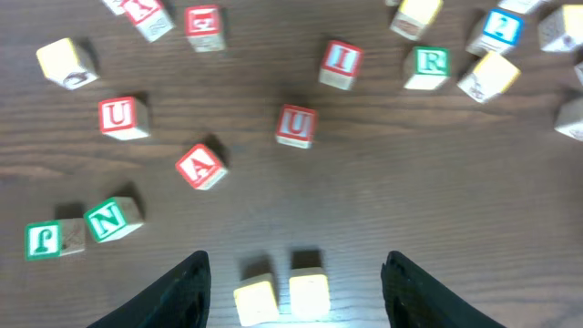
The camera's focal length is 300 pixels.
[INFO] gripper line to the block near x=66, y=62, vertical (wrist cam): 3.8 centimetres up.
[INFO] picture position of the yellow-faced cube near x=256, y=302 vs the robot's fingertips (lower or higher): Lower.
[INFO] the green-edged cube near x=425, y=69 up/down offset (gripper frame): 3.2 centimetres up.
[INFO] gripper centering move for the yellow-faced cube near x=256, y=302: 3.0 centimetres left and 13.4 centimetres down.
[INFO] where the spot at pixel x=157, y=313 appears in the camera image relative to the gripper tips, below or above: Below.
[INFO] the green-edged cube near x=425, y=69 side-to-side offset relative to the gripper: 12.1 centimetres right.
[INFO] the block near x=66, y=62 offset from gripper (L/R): 20.9 centimetres left.
